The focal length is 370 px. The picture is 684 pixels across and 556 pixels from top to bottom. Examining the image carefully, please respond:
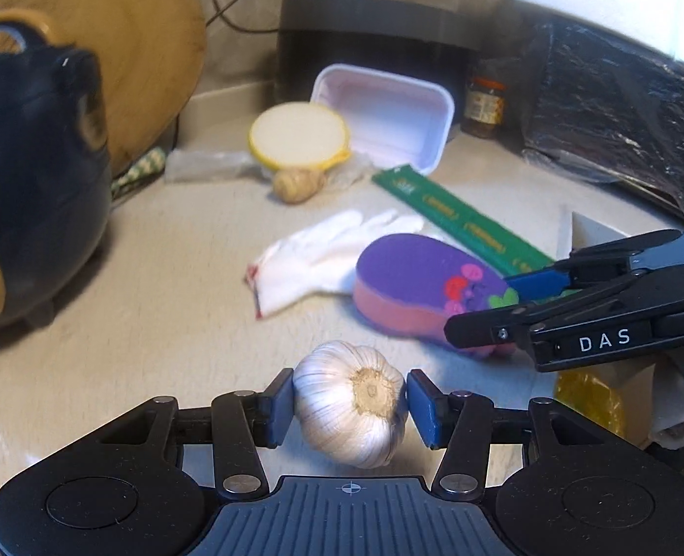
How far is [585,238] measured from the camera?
0.417 metres

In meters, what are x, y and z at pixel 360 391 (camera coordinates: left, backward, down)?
(-0.007, -0.128, 0.041)

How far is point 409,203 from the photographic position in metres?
0.366

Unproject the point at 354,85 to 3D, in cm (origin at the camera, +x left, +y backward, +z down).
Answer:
(-1.5, -43.6, -25.3)

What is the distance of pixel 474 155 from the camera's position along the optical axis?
542 millimetres

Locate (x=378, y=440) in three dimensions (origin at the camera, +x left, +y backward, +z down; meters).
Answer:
(-0.013, -0.121, 0.058)

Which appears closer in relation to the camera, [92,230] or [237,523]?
[237,523]

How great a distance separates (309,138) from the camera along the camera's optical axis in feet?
1.239

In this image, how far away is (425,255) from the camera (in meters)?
0.231

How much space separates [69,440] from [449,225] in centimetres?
33.7

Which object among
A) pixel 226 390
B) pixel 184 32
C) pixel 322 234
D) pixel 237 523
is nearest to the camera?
pixel 237 523

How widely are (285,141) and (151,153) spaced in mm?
166

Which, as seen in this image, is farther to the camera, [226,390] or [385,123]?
[385,123]

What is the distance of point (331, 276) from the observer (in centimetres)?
26.2

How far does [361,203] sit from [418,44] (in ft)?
0.838

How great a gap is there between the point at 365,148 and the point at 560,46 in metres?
0.369

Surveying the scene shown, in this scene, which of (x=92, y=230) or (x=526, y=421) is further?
(x=92, y=230)

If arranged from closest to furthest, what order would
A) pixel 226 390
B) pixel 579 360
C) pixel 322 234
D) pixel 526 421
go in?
1. pixel 526 421
2. pixel 579 360
3. pixel 226 390
4. pixel 322 234

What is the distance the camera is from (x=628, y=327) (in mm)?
108

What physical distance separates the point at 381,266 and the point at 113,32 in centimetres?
41.4

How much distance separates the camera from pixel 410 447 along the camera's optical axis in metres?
0.167

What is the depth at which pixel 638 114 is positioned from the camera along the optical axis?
387 millimetres

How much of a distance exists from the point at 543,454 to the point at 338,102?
48.8 centimetres
